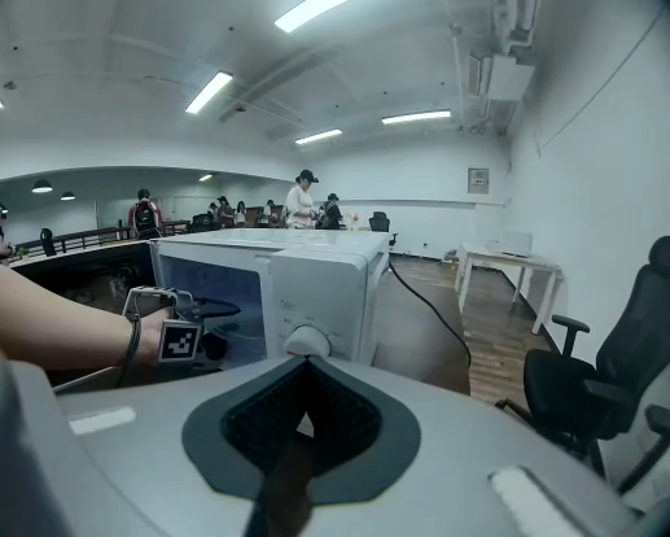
[INFO] farther one between point (427, 331) and point (206, 143): point (206, 143)
[INFO] camera depth of point (197, 101): 1.97 m
[INFO] point (289, 155) observed depth: 5.26 m
[INFO] point (345, 270) z distance from camera: 0.16 m
[INFO] point (427, 331) / point (316, 186) distance: 5.89 m
[INFO] depth separation point (233, 109) to point (316, 186): 2.54 m
